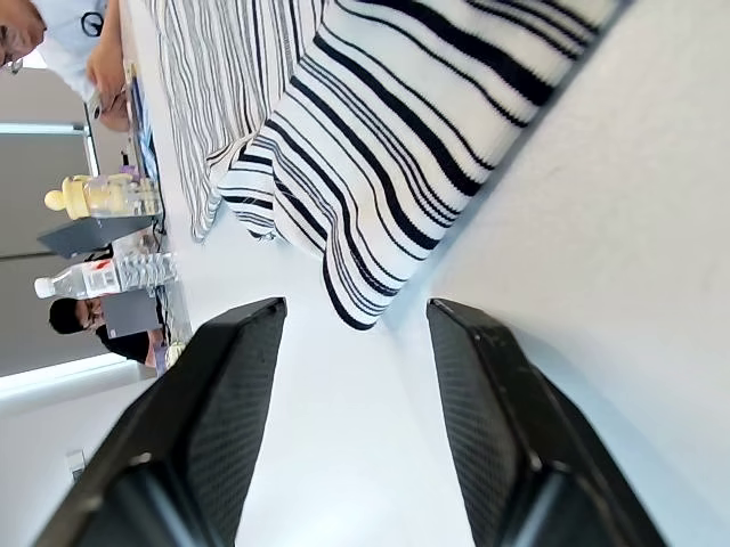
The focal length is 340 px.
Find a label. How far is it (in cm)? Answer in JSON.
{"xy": [99, 274], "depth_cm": 66.3}
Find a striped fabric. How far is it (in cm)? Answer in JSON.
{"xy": [408, 97], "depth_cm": 8.8}
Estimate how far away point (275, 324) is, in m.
0.089
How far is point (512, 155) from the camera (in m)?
0.080
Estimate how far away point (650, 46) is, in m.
0.064
